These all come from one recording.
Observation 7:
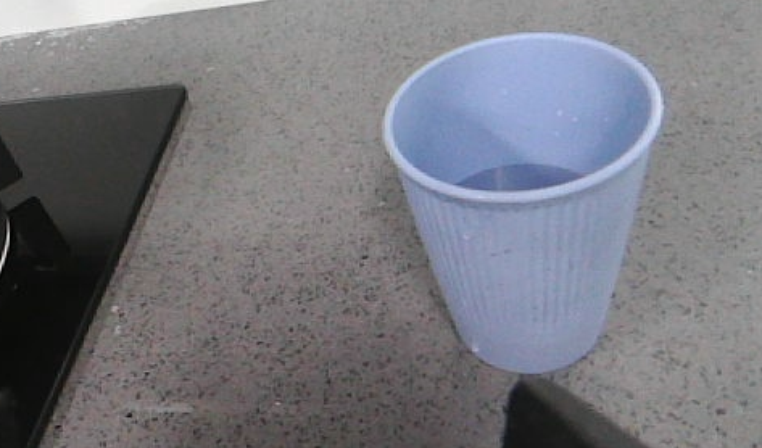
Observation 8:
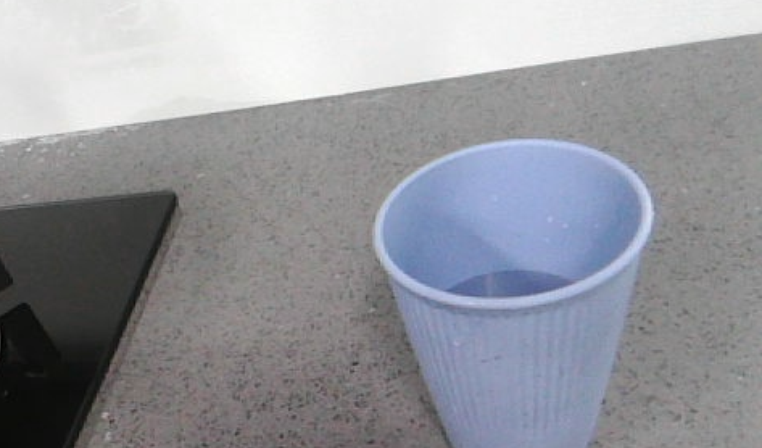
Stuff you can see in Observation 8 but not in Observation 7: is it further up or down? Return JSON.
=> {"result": "up"}
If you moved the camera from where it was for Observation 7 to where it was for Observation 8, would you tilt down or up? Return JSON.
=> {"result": "up"}
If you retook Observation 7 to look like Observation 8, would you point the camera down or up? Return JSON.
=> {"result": "up"}
